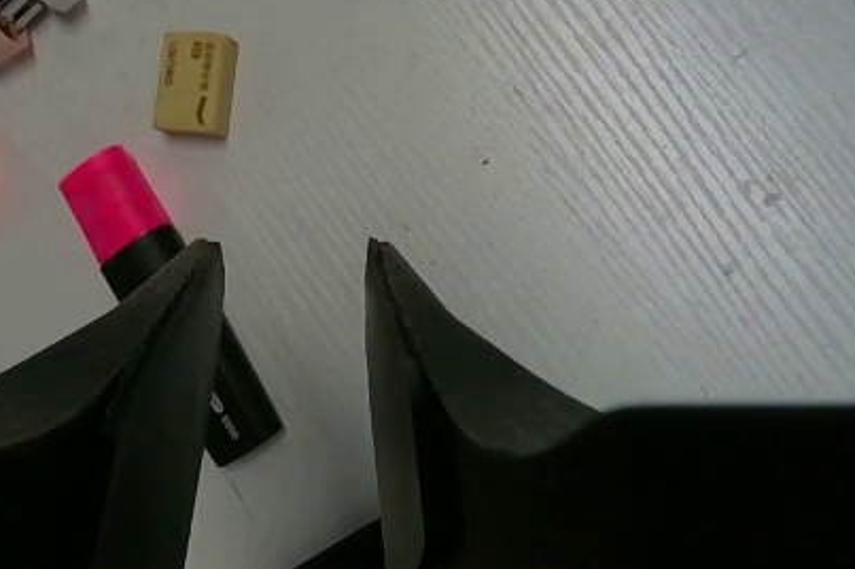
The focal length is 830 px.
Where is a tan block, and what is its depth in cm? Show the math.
Position in the image: (196, 73)
Edge pixels: (190, 132), (201, 33)
Span in pixels = √((201 − 190)² + (132 − 33)²) = 100 px
Real span ≈ 3.2 cm
Distance = focal length × real span ÷ span in pixels = 830 × 3.2 ÷ 100 = 26.6 cm
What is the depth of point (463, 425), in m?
0.069
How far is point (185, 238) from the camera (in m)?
0.273
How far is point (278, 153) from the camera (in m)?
0.268
